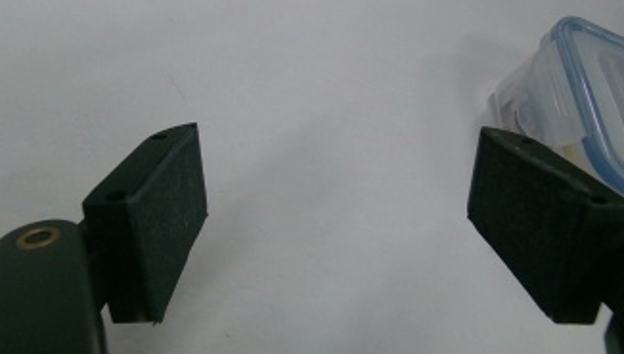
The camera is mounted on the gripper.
Prompt: From the camera's point of view, which is nearer: the small container at x=619, y=131 or the surface at x=156, y=165? Answer in a sentence.
Response: It's the surface at x=156, y=165.

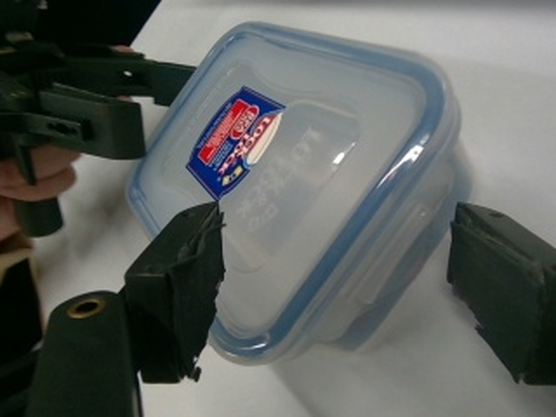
Prompt: From the camera's point of view, which is nearer: the surface at x=445, y=386 or the surface at x=162, y=54? Answer in a sentence.
Response: It's the surface at x=445, y=386.

